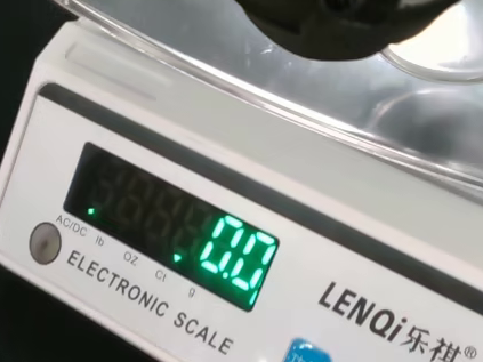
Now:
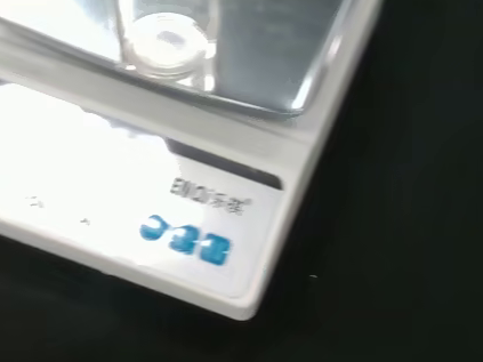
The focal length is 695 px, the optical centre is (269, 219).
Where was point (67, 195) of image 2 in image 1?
[179, 292]
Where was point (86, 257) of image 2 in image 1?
out of view
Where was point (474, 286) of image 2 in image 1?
out of view
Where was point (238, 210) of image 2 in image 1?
out of view
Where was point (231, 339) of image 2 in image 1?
out of view
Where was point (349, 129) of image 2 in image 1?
out of view
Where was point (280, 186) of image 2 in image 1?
out of view
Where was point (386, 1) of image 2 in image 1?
out of view
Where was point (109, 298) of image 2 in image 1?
out of view
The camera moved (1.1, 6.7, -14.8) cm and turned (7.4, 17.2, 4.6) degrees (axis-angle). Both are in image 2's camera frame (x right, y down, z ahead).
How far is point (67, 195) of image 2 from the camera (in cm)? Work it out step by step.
Match in image 1: (179, 292)
Lens distortion: small
Corrected for the turn = (179, 292) rotated by (-7.4, -17.2, -4.6) degrees = (-43, 413)
Parallax in y = 413 - 195 = 218 px
Pixels from centre = 413 - 219 = 194 px
Depth = (focal length * move down - pixels from centre * move ahead) / parallax = (695 * 6.7 - 194 * (-14.8)) / 218 = (4656.5 - (-2871.2)) / 218 = 7527.7 / 218 = 34.5 cm
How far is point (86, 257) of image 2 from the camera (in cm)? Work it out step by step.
Match in image 1: out of view, so can't triangulate
Depth ~ 34.9 cm
